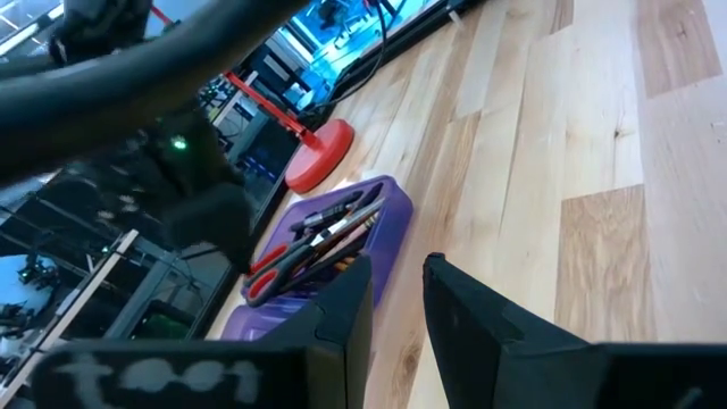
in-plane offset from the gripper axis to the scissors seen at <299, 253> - left 0.082 meters, down 0.124 meters
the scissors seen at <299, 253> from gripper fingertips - 0.295 meters
